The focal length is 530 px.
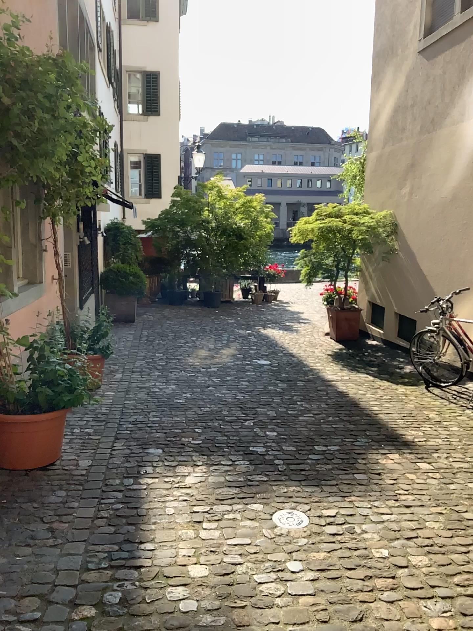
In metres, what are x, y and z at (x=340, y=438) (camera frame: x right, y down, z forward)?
(0.78, 0.95, 4.03)

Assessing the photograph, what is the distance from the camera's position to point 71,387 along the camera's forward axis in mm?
3471

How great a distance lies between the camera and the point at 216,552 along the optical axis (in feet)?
7.89

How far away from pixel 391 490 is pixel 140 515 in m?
1.47

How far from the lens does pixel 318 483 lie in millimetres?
3197

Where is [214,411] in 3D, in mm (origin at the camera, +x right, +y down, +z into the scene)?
(-201, 850, 4578)

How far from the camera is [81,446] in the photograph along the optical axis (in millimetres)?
3682

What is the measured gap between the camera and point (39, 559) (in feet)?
7.63

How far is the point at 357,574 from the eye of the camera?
229cm

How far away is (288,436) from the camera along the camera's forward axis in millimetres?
4031

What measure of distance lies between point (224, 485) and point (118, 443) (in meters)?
1.00

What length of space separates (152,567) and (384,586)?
3.23 ft

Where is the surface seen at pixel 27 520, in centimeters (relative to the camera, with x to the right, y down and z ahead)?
(-106, 104, 267)

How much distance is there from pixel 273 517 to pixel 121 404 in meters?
2.30

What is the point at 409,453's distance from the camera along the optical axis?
377cm

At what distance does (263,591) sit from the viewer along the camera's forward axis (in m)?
2.14
